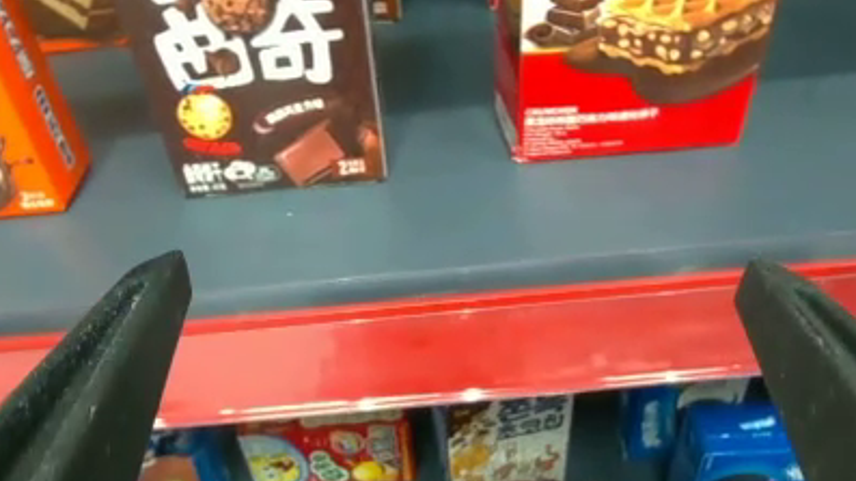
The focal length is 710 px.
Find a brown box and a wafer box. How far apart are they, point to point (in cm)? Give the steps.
Brown box: at (242, 1), depth: about 25.1 cm
Wafer box: at (634, 9), depth: about 26.4 cm
Difference in the image plane: about 14.4 cm
Depth difference = 26.4 - 25.1 = 1.3 cm
Straight-line distance = sqrt(difference in the image plane^2 + depth difference^2) = sqrt(14.4^2 + 1.3^2) = 14.5 cm
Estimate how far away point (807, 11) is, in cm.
40.4
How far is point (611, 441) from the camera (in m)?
0.69
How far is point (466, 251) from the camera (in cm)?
27.0
